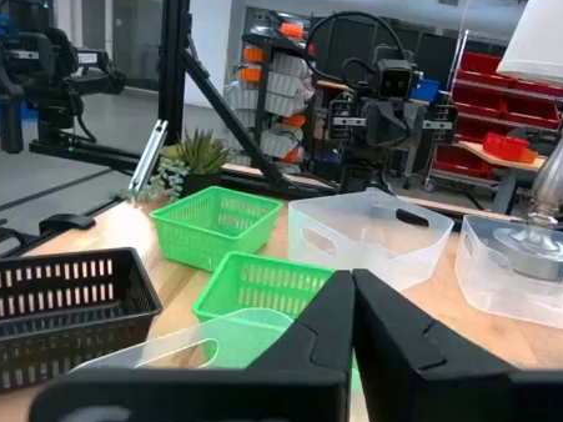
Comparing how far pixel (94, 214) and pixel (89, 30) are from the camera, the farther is pixel (89, 30).
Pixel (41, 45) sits 72.1 centimetres from the camera.
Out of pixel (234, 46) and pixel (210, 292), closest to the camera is pixel (210, 292).
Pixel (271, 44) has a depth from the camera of 257.1 centimetres.
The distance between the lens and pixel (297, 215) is 51.1 centimetres.
